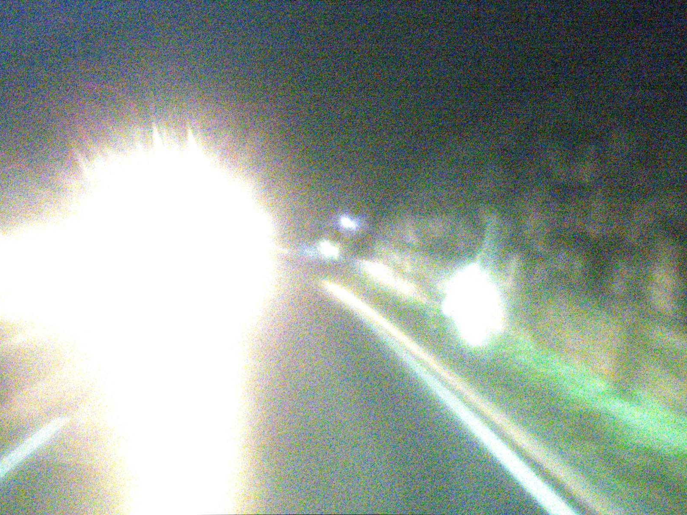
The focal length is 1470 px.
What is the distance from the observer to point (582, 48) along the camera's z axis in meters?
33.8

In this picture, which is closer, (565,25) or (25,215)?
(565,25)

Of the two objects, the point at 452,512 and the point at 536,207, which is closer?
the point at 452,512

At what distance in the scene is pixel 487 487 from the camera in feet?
30.2

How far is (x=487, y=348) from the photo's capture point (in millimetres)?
17384

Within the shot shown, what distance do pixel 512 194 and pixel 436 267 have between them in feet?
11.1

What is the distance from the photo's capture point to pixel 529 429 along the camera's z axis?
36.4 ft

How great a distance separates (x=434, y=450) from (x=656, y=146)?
3443 mm

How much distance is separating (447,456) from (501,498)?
1.73m

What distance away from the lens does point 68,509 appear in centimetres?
835

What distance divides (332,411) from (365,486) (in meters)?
3.74

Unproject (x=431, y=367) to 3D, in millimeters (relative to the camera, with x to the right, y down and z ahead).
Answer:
(1045, 1305, 17539)

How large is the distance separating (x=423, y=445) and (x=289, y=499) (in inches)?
103

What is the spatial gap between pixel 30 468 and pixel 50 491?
1.28m

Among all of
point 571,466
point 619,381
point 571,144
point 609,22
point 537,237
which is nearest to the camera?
point 571,466

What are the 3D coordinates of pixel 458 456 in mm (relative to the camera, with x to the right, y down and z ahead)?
(810, 1395, 10390)

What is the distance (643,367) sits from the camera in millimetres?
11344

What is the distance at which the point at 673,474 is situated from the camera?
28.3ft

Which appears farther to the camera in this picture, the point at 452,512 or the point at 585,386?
the point at 585,386

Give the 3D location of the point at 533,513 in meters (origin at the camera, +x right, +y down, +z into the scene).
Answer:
(1.09, 1.46, 8.45)

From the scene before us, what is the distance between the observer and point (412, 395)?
47.2 ft

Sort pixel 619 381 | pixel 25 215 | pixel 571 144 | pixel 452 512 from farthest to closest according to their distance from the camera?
pixel 25 215 → pixel 571 144 → pixel 619 381 → pixel 452 512

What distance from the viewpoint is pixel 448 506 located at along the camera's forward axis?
8.39 m
